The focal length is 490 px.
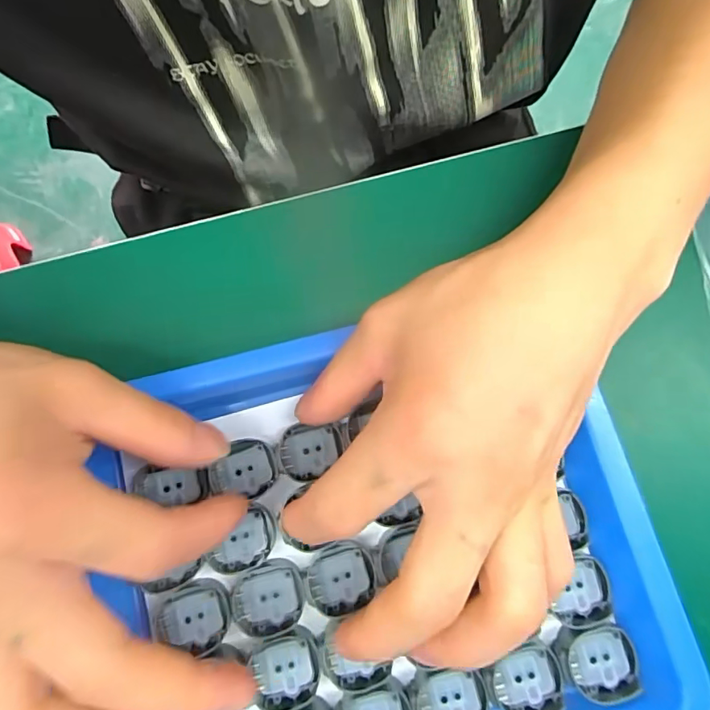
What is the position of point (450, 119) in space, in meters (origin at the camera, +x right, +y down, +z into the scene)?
(0.051, -0.127, 0.261)

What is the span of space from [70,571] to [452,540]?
11.0 cm

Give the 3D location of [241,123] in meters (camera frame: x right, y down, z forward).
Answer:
(-0.060, -0.124, 0.254)

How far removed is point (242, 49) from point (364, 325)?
0.146 metres

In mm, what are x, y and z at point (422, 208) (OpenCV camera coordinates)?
(38, -85, 283)

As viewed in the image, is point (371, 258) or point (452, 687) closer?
point (452, 687)

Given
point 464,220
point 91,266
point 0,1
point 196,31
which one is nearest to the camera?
point 0,1

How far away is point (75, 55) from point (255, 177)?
96 mm

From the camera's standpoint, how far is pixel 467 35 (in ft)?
0.750

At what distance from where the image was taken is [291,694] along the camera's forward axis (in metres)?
0.194

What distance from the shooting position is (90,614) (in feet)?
0.461

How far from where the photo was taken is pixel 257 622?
0.199 meters

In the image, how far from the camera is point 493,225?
27.1 cm

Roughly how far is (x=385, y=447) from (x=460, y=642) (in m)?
0.066

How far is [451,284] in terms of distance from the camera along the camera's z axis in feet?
0.516

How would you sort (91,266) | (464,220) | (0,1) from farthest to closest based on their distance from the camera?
(464,220) → (91,266) → (0,1)

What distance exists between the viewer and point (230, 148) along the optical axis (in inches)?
10.00

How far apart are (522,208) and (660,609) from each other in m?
0.188

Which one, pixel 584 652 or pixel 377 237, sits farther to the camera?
pixel 377 237

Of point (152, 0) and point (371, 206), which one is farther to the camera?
point (371, 206)

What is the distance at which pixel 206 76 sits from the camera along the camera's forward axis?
22.7cm

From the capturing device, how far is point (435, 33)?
226mm

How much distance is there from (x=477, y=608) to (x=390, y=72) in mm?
227
